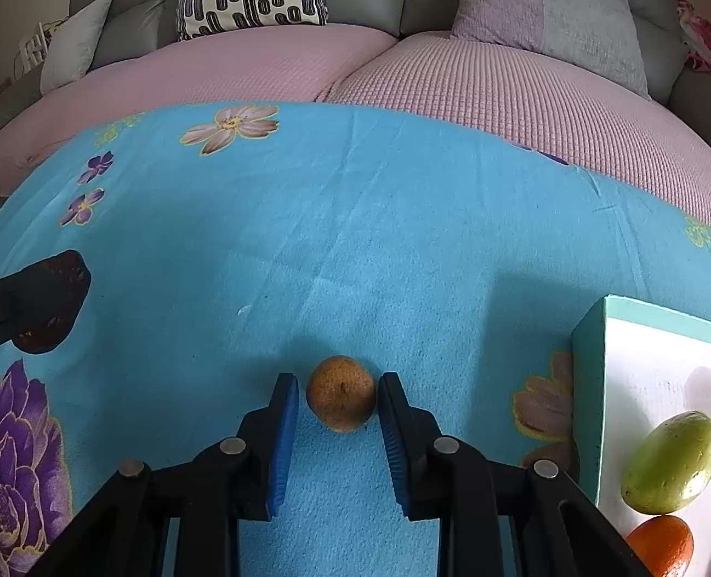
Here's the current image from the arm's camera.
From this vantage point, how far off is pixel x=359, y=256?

~15.8 cm

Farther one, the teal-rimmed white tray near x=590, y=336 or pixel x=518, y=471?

the teal-rimmed white tray near x=590, y=336

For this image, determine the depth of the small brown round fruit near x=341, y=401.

~10.6 cm

